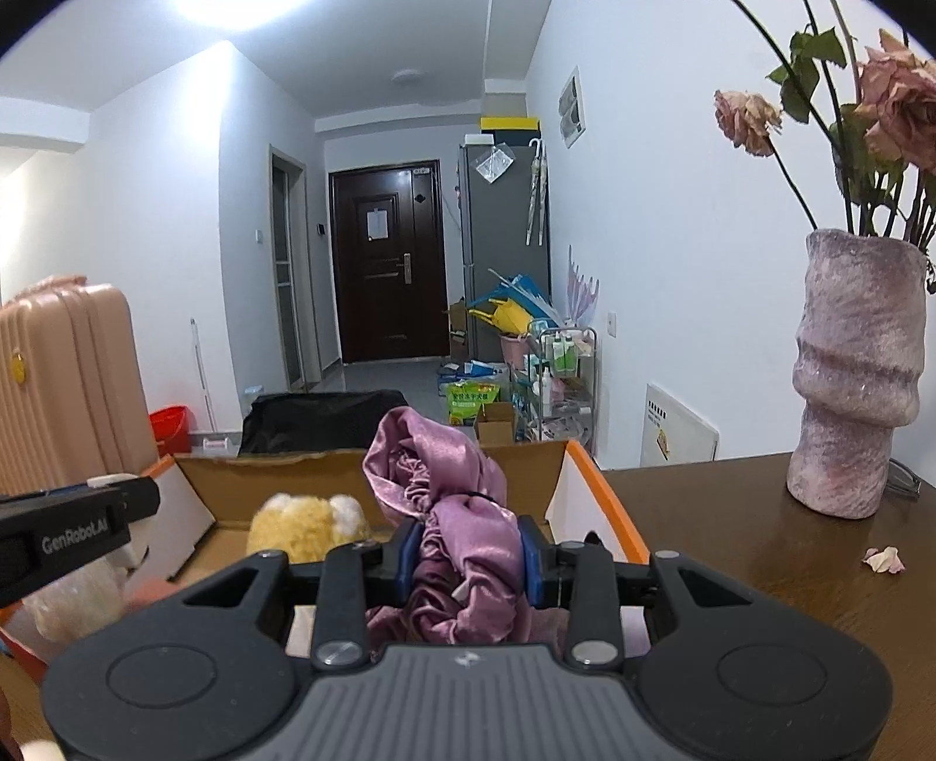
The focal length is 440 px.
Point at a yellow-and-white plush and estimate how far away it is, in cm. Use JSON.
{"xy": [303, 527], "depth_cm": 16.4}
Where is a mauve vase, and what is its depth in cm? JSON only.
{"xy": [836, 484], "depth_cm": 27.4}
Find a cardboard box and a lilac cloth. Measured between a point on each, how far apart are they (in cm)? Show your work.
Cardboard box: at (495, 424), depth ~ 198.9 cm
Lilac cloth: at (420, 466), depth ~ 15.4 cm
Offset across the image ~ 13.7 cm
Depth offset = 198.9 - 15.4 = 183.5 cm
Distance = sqrt(offset across the image**2 + depth offset**2) = sqrt(13.7**2 + 183.5**2) = 184.0 cm
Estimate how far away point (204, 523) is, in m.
0.313
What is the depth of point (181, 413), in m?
2.391
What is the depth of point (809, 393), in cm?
28.8
